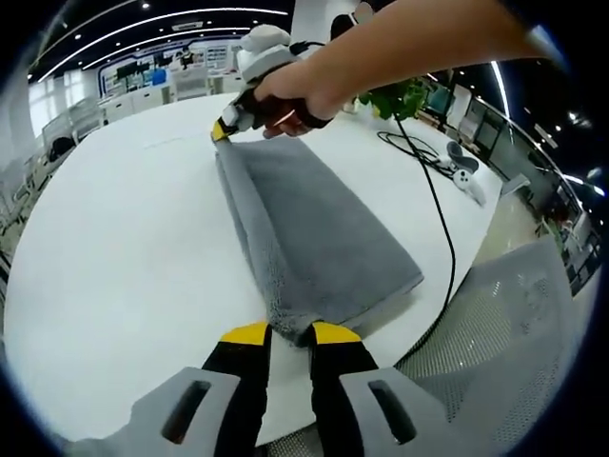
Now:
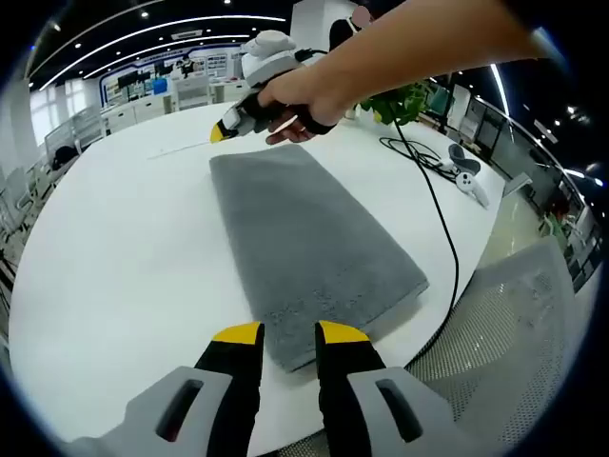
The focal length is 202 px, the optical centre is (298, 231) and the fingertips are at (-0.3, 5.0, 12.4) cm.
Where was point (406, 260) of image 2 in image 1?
[402, 253]
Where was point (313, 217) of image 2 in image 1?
[309, 208]
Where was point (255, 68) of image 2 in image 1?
[250, 62]
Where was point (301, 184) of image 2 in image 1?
[298, 175]
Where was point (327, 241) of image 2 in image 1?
[322, 231]
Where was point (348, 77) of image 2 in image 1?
[345, 71]
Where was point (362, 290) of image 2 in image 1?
[356, 282]
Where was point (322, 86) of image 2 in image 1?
[318, 80]
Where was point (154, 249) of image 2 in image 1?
[152, 240]
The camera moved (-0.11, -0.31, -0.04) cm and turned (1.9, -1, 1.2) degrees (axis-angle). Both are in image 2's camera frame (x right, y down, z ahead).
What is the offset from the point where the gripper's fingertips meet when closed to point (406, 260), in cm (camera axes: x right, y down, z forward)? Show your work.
In image 1: (402, 253)
Lens distortion: too large to triangulate
Estimated depth ≈ 20.9 cm
Right of the camera ≈ 12.5 cm
Down from the camera ≈ 3.4 cm
Offset = (right, down, depth) - fingertips = (12.5, 3.4, 20.9) - (-0.3, 5.0, 12.4) = (12.8, -1.6, 8.5) cm
Between the fingers? no
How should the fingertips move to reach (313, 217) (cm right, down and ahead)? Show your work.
In image 1: (309, 208)
Lens distortion: small
With the camera's turn undone = (309, 208) rotated by (-1.9, 1, -1.2) degrees = (312, 214)
Shift in y = 214 - 217 = -3 px, too small to triangulate
Estimated depth ≈ 25.6 cm
Right of the camera = (x - centre x) · depth / focal length = (313 - 298) · 25.6 / 202 = 1.9 cm
Down from the camera = (y - centre y) · depth / focal length = (217 - 231) · 25.6 / 202 = -1.8 cm
Offset = (right, down, depth) - fingertips = (1.9, -1.8, 25.6) - (-0.3, 5.0, 12.4) = (2.2, -6.8, 13.2) cm
Between the fingers? no
